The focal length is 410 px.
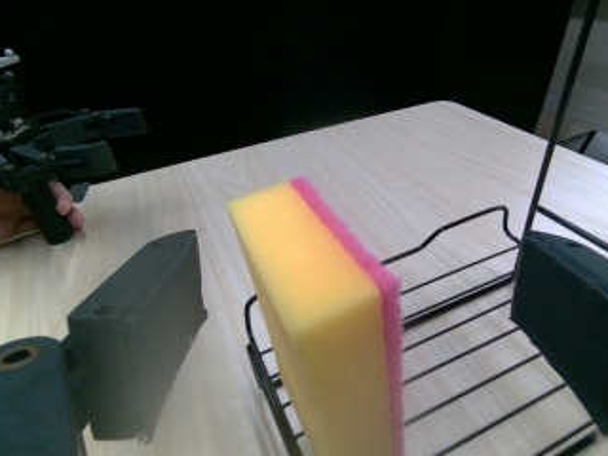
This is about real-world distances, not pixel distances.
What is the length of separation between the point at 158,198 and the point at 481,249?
32.9 centimetres

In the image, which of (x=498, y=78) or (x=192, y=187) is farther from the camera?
(x=498, y=78)

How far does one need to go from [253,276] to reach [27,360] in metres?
0.079

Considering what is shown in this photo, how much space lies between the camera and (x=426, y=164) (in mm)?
448

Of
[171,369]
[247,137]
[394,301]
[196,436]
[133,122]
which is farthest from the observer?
[247,137]

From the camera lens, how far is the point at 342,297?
101 millimetres

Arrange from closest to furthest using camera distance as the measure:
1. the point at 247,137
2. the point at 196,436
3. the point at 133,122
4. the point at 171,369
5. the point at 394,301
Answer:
the point at 171,369 < the point at 394,301 < the point at 196,436 < the point at 133,122 < the point at 247,137

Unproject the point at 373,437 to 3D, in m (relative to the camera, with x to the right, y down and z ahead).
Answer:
(0.021, 0.064, 0.124)

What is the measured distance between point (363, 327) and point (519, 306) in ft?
0.122

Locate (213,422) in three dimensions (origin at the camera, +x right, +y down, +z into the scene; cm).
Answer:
(-5.0, 10.8, 23.0)

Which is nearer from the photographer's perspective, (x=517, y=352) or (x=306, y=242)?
(x=306, y=242)

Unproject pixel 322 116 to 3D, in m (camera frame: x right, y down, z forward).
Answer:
(0.040, -0.238, 0.881)

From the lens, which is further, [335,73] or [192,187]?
[335,73]

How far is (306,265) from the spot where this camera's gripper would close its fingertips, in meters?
0.013

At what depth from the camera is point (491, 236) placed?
13.14 inches

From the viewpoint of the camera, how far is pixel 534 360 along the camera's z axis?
0.236 meters

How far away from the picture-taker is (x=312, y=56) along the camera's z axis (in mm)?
809

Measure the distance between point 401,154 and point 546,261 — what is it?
40.6 cm

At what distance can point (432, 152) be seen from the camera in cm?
46.8

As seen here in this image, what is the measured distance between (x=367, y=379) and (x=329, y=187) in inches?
12.99

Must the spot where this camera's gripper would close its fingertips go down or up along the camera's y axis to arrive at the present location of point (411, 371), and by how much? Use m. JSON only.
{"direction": "down", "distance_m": 0.077}

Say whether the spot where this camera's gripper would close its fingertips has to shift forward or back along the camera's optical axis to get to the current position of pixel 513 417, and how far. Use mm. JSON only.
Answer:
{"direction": "forward", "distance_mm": 100}

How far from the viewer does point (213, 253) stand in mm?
358

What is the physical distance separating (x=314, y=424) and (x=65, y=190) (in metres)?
0.362

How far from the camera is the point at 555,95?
4.211 ft

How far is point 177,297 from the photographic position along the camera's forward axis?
0.278 feet

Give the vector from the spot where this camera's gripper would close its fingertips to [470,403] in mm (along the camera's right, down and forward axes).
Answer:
(78, 87, 109)
